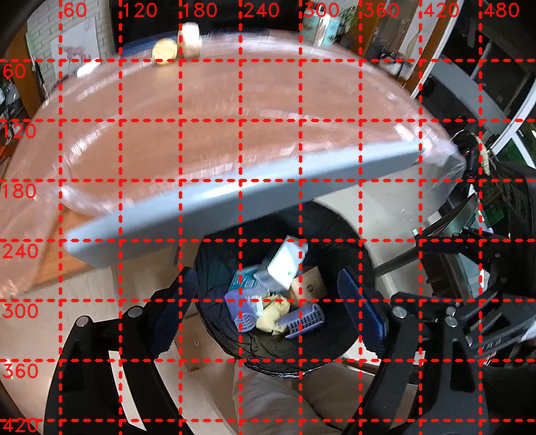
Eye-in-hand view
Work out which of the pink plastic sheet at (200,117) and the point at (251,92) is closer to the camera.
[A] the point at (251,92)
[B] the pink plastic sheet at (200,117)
[B]
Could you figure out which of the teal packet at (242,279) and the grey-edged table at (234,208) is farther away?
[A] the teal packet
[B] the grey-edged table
[A]
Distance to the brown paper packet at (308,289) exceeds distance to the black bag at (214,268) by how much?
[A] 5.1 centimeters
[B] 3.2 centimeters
[A]
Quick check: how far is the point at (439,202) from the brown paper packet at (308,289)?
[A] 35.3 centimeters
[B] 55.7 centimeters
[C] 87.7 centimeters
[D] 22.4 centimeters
[A]
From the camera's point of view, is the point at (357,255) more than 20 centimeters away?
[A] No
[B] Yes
[B]
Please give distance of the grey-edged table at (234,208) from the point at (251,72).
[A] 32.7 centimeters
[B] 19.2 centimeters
[B]
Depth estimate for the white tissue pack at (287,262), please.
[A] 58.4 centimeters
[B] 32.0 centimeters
[B]
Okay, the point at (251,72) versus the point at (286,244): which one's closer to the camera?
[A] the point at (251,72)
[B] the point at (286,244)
[A]
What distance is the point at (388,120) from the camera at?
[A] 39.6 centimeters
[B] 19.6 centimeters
[B]
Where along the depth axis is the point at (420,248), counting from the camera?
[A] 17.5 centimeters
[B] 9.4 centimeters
[A]
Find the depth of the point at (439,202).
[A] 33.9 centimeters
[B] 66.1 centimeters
[A]
